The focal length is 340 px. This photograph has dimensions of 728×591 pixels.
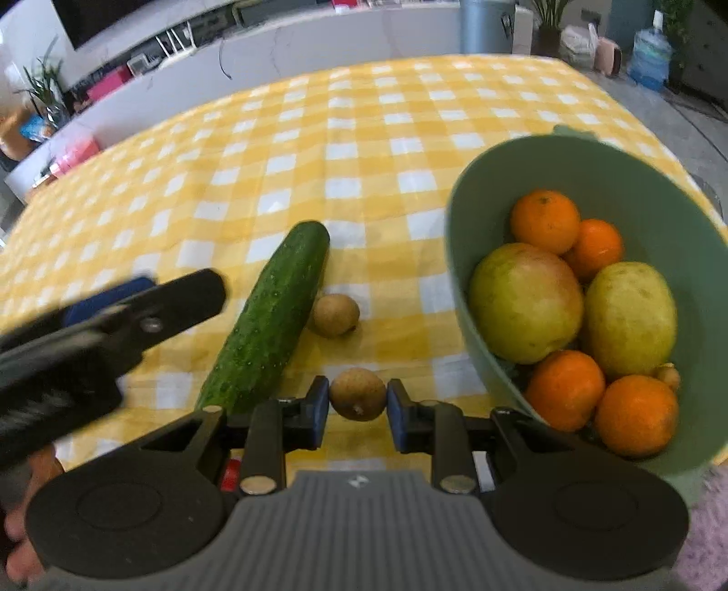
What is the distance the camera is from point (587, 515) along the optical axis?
0.041 metres

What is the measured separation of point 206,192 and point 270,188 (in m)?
0.070

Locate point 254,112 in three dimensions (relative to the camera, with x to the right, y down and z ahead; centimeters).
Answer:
(-14.0, -26.0, 39.0)

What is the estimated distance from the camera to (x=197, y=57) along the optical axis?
115.9cm

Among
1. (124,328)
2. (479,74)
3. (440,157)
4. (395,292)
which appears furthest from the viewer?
(479,74)

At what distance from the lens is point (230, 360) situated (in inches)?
6.73

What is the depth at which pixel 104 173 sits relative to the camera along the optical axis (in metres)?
0.405

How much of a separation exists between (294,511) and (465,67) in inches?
21.54

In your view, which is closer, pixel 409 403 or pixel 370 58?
pixel 409 403

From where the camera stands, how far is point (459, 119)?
1.040 ft

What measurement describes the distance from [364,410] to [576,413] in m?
0.105

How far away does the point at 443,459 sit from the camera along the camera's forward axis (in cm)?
6.6

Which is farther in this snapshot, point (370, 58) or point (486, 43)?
point (370, 58)

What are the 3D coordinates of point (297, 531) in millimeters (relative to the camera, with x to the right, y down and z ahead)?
(-10, 35, 44)

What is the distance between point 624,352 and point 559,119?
31.5 centimetres

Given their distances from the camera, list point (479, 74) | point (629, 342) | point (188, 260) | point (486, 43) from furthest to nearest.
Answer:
point (486, 43)
point (479, 74)
point (188, 260)
point (629, 342)

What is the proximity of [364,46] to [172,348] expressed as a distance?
1.627m

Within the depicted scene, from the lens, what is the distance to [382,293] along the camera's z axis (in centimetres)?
22.0

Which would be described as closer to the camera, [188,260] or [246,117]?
[188,260]

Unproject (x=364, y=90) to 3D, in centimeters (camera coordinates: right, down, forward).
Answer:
(0.7, -27.7, 37.7)

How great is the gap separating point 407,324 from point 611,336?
12.0cm

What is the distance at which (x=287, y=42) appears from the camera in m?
1.194

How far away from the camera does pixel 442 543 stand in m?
0.041
